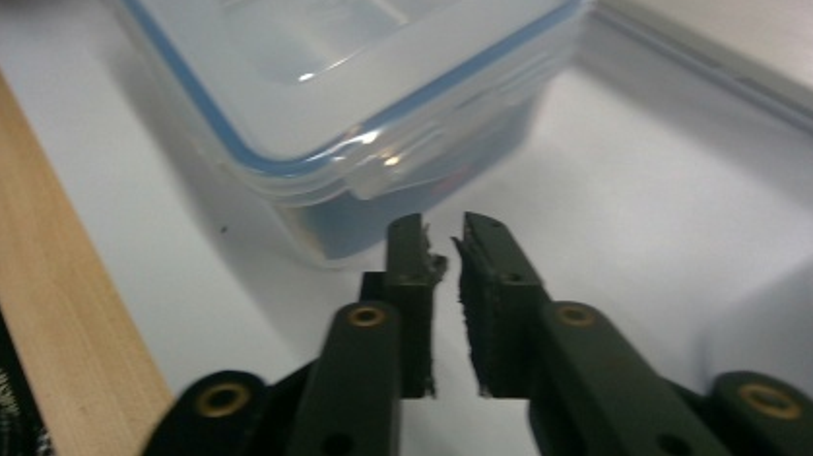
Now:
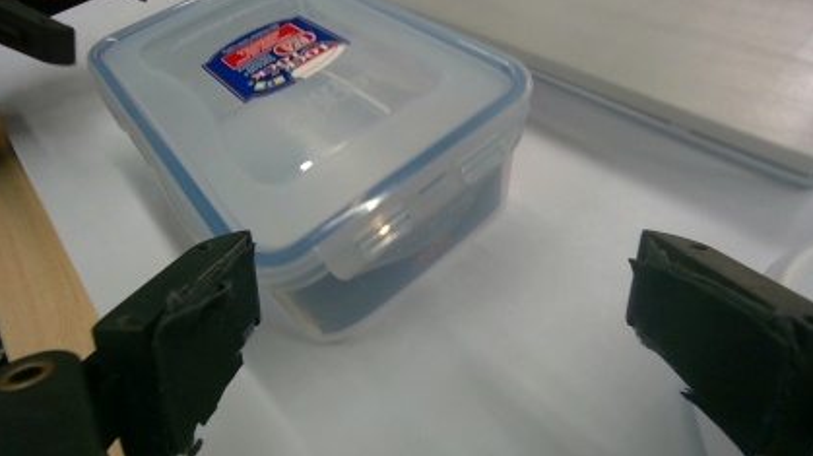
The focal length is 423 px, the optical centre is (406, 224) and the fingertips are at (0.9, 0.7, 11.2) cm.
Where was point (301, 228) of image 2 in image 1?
[316, 137]
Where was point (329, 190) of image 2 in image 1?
[351, 96]
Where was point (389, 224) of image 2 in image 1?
[418, 141]
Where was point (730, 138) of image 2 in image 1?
[785, 90]
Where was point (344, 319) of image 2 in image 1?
[351, 245]
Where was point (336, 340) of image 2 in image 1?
[339, 267]
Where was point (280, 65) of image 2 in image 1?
out of view
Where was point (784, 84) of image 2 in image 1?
out of view
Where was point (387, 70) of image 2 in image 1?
out of view
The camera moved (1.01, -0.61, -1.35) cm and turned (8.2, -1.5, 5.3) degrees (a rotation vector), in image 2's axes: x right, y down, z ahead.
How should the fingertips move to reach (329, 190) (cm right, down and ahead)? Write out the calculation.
Same point in image 1: (351, 96)
Lens distortion: small
Corrected for the turn = (351, 96) rotated by (-8.2, 1.5, -5.3) degrees = (355, 165)
Shift in x = 355 - 329 = 26 px
Pixels from centre = 355 - 406 = -51 px
Depth = (focal length * move right - pixels from centre * move ahead) / shift = (423 * 1.01 - (-51) * (-1.35)) / 26 = (427.23 - 68.85) / 26 = 358.38 / 26 = 13.8 cm
Right of the camera = (x - centre x) * depth / focal length = (329 - 406) * 13.8 / 423 = -2.5 cm
Down from the camera = (y - centre y) * depth / focal length = (190 - 224) * 13.8 / 423 = -1.1 cm
From the fingertips = (right, down, depth) - fingertips = (-2.5, -1.1, 13.8) - (0.9, 0.7, 11.2) = (-3.4, -1.8, 2.6) cm
Between the fingers? no
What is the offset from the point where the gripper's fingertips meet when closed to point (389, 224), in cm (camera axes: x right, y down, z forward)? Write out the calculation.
Same point in image 1: (418, 141)
Lens distortion: small
Corrected for the turn = (418, 141) rotated by (-8.2, 1.5, -5.3) degrees = (424, 201)
Shift in x = 424 - 389 = 35 px
Pixels from centre = 424 - 406 = 18 px
Depth = (focal length * move right - pixels from centre * move ahead) / shift = (423 * 1.01 - 18 * (-1.35)) / 35 = (427.23 - (-24.3)) / 35 = 451.53 / 35 = 12.9 cm
Right of the camera = (x - centre x) * depth / focal length = (389 - 406) * 12.9 / 423 = -0.5 cm
Down from the camera = (y - centre y) * depth / focal length = (224 - 224) * 12.9 / 423 = 0.0 cm
From the fingertips = (right, down, depth) - fingertips = (-0.5, 0.0, 12.9) - (0.9, 0.7, 11.2) = (-1.4, -0.7, 1.7) cm
Between the fingers? no
